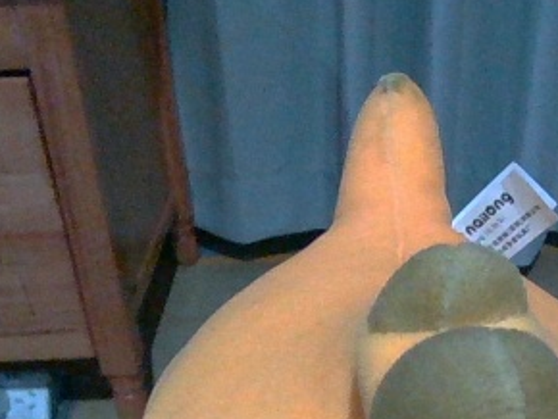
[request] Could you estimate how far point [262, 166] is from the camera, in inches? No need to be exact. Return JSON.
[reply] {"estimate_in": 44}
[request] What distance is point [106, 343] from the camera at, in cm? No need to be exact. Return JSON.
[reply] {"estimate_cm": 80}
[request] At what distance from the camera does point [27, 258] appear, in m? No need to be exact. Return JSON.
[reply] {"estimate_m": 0.76}
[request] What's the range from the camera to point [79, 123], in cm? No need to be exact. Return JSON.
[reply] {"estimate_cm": 70}
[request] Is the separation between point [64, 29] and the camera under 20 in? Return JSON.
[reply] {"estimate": false}
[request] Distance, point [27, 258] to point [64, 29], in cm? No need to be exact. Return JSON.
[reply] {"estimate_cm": 23}
